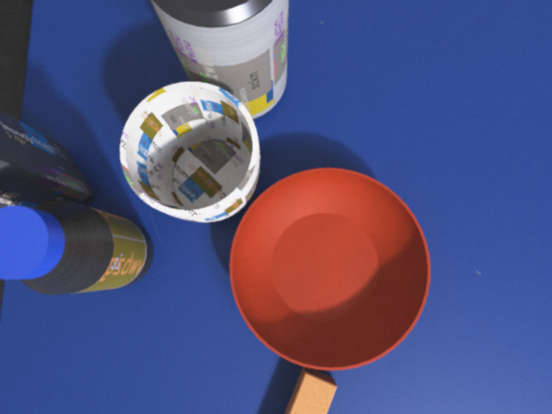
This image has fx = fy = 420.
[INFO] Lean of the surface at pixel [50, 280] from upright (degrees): 24
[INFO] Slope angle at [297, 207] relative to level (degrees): 37
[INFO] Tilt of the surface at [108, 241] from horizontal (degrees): 89
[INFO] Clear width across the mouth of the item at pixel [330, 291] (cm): 11.5
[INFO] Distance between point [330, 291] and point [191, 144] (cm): 13.7
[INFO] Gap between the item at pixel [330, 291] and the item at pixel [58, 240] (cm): 5.5
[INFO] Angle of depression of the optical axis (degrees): 81
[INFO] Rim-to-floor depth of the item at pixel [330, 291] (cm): 2.9
